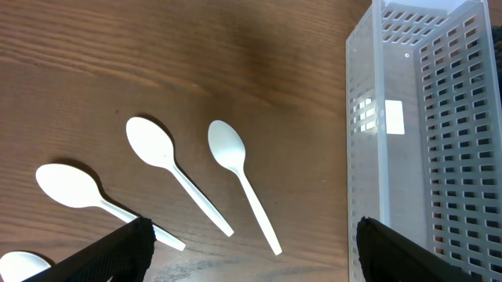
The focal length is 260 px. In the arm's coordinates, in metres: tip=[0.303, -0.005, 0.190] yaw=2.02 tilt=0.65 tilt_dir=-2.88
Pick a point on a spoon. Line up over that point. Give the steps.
Spoon: at (225, 142)
Where the gripper would land: (226, 202)
Error right in the picture ≈ -0.003 m
Error up in the picture ≈ 0.069 m
Picture right, in the arm's axes = (cos(yaw), sin(yaw)) = (cos(2.02), sin(2.02)) = (-0.434, 0.901)
Picture up, in the arm's axes = (-sin(yaw), cos(yaw)) = (-0.901, -0.434)
Move = error right × picture right + error up × picture up = -0.003 × (-0.434, 0.901) + 0.069 × (-0.901, -0.434) = (-0.061, -0.033) m
Goal = tip + move = (0.303, -0.005) + (-0.061, -0.033) = (0.242, -0.038) m
Length of the move = √((-0.061)² + (-0.033)²) = 0.069 m
Lined up before the move (within 0.02 m)? 0.069 ≥ 0.02, so no
